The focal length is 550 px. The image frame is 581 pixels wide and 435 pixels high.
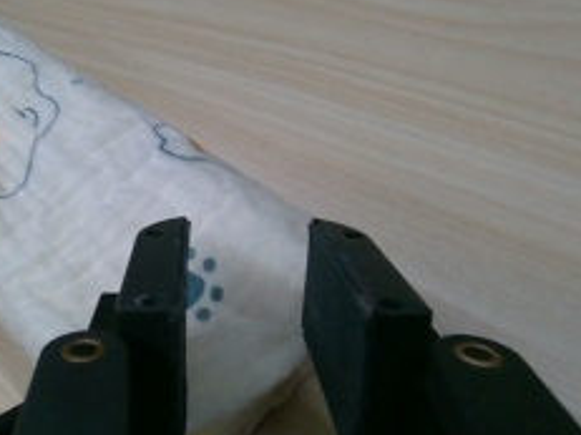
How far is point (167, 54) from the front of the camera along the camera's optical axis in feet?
0.667

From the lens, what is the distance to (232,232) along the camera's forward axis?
0.324 ft

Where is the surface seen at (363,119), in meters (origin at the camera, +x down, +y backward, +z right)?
(-0.030, -0.171, 0.021)

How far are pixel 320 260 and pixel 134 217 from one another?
0.042 m

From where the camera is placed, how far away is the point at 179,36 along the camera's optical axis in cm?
20.8

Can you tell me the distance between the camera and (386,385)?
0.074 meters

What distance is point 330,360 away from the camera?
0.274 ft

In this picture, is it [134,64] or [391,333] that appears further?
[134,64]

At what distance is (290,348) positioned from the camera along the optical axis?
0.307 ft

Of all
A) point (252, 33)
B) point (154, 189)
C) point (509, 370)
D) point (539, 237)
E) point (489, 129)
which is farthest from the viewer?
point (252, 33)

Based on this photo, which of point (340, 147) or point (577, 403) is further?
point (340, 147)

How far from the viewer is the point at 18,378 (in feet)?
0.436

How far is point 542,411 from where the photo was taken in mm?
62

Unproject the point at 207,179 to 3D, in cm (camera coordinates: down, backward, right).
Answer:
(-0.8, -11.4, -1.8)

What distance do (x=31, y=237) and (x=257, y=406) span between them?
5.9 centimetres

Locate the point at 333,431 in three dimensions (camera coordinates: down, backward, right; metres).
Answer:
(0.046, -0.120, 0.009)

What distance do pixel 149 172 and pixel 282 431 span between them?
6.4cm

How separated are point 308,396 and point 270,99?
0.320 ft

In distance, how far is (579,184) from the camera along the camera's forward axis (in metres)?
0.149

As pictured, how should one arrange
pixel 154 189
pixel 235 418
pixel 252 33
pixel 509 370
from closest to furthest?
pixel 509 370 < pixel 235 418 < pixel 154 189 < pixel 252 33

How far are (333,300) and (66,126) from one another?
0.349 feet

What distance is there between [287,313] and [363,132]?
0.284 feet

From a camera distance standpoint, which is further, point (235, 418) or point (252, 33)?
point (252, 33)
